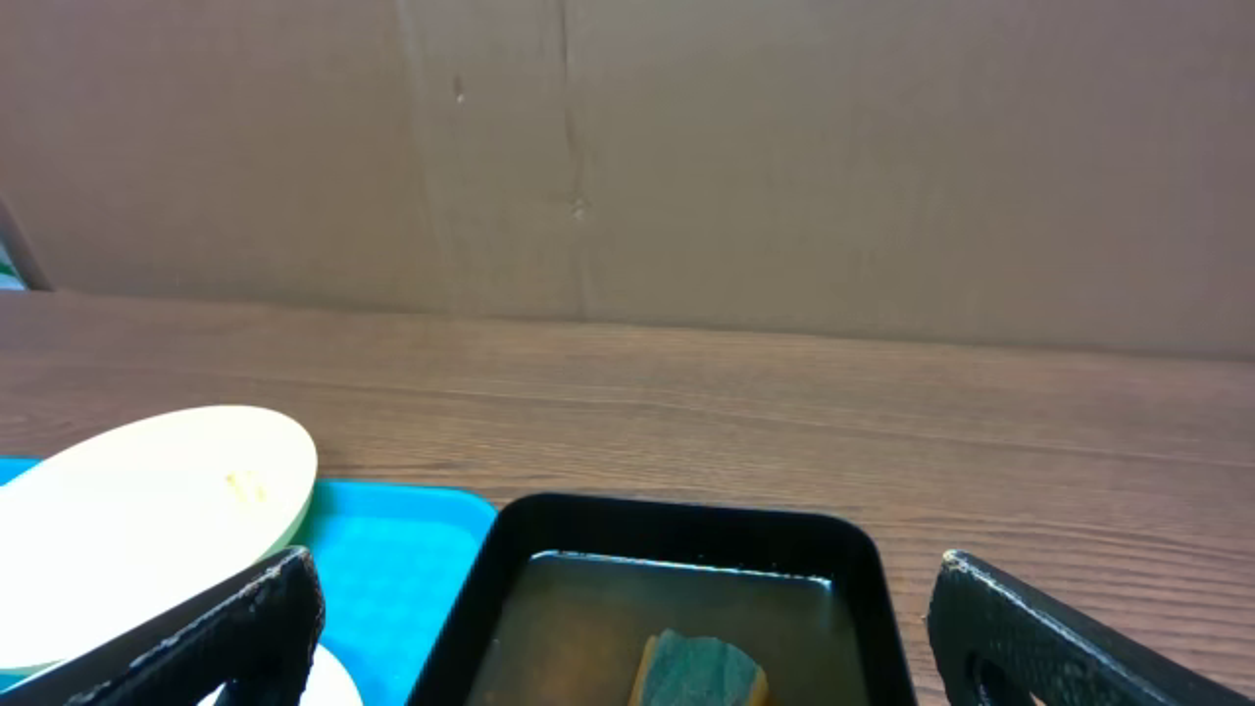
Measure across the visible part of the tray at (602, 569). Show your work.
True size ≈ 19.1 cm
Opposite edges: (457, 600), (889, 600)
Size in pixels = 889 − 457 = 432 px
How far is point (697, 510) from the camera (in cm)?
32.7
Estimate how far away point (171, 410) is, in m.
0.506
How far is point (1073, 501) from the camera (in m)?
0.378
